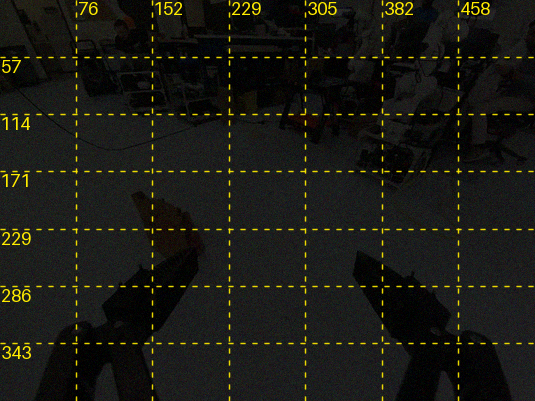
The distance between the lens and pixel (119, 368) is 8 centimeters.
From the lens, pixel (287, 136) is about 249 centimeters away.
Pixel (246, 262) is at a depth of 113 centimeters.
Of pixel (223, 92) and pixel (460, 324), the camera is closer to pixel (460, 324).
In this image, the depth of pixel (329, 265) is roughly 114 centimeters.
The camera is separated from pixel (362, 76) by 238 centimeters.
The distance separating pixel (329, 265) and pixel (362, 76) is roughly 240 centimeters.
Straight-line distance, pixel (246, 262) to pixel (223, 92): 235 centimeters.
